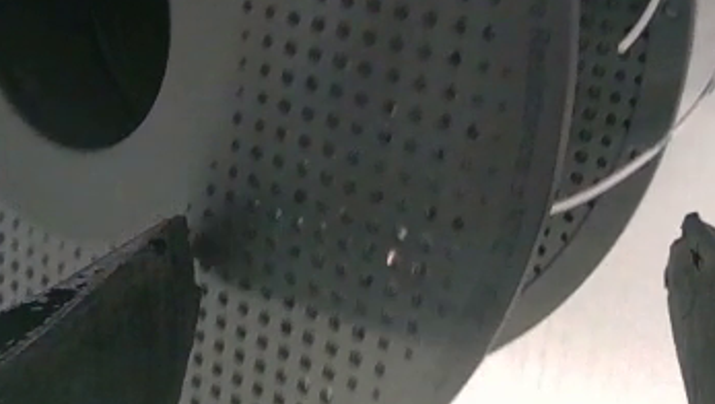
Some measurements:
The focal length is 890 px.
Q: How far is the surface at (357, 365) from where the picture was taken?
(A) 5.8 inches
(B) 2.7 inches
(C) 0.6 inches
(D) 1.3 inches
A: A
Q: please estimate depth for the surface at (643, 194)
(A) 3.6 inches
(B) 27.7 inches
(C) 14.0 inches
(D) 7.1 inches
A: D
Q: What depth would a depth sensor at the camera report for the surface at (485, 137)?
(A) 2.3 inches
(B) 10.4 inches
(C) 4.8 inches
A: C
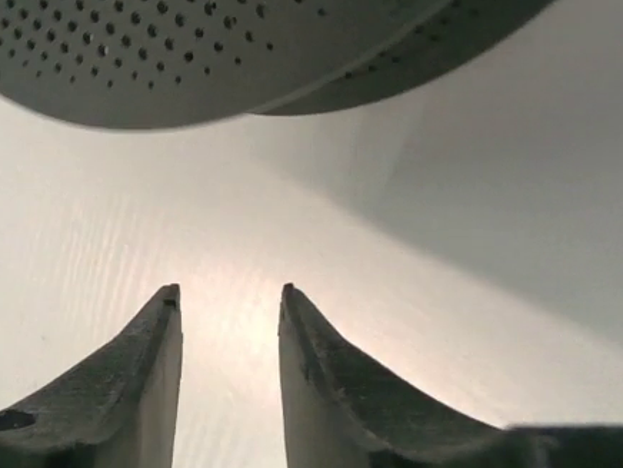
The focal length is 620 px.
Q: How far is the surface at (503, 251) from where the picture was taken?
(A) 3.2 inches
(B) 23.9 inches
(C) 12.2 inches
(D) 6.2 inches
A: D
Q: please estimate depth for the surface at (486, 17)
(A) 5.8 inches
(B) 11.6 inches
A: A
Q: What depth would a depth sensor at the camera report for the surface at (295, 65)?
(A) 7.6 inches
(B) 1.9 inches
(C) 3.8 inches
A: C
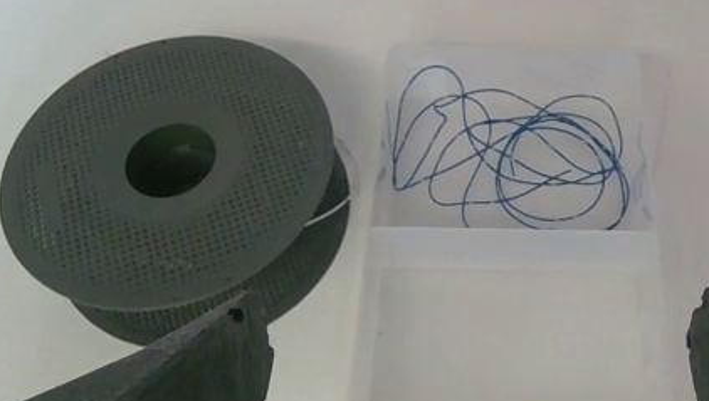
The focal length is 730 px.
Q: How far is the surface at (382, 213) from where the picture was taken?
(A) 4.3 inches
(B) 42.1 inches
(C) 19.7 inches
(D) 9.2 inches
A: C
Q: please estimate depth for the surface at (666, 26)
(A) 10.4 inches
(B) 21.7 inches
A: B
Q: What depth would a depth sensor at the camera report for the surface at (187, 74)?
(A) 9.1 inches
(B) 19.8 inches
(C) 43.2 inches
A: B
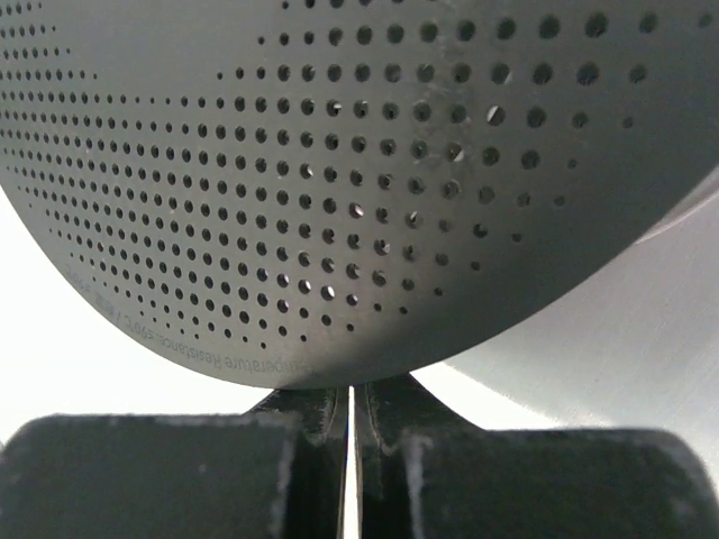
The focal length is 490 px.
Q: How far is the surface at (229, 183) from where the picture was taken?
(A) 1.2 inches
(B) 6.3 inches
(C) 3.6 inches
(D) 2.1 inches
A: C
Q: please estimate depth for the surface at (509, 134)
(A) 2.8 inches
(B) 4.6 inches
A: A
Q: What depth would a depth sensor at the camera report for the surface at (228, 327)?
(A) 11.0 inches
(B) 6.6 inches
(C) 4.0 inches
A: C
